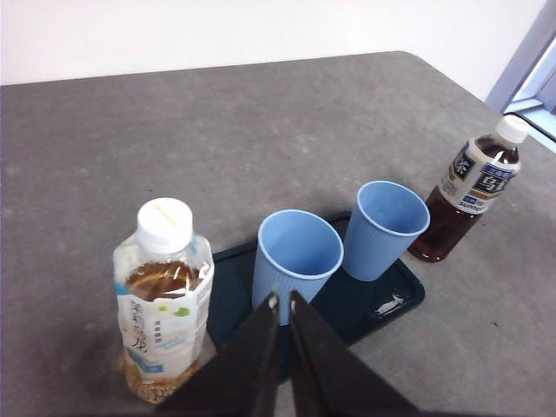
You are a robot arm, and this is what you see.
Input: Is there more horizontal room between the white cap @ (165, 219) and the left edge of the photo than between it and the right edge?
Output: No
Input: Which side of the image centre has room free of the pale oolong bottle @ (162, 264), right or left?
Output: Right
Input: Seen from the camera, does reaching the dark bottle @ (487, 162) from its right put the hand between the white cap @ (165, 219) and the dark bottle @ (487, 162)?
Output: No
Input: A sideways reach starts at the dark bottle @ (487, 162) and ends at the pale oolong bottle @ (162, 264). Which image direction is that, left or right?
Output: Left
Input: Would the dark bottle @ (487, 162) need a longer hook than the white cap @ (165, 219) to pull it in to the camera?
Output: Yes
